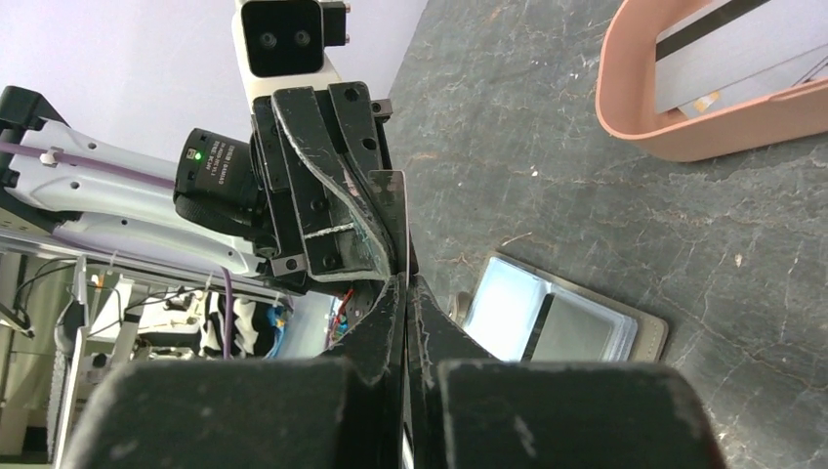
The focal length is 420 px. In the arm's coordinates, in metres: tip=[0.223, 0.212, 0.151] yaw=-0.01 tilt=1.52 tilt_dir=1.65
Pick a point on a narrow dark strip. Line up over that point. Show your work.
Narrow dark strip: pixel (393, 220)
Going straight down, the gripper lands at: (645, 350)
Offset right in the picture ~ -0.005 m
Offset up in the picture ~ 0.030 m
Picture right, in the arm's axes = (cos(yaw), sin(yaw)) = (cos(-0.01), sin(-0.01)) = (1.000, -0.010)
Picture up, in the arm's axes = (-sin(yaw), cos(yaw)) = (0.010, 1.000)
Move = offset right * picture right + offset up * picture up = -0.005 * (1.000, -0.010) + 0.030 * (0.010, 1.000) = (-0.005, 0.030) m
New position = tip + move = (0.223, 0.212) + (-0.005, 0.030) = (0.218, 0.242) m
Distance to move = sqrt((-0.005)**2 + 0.030**2) = 0.030 m
Lined up before the move (within 0.02 m)? 0.030 >= 0.02, so no
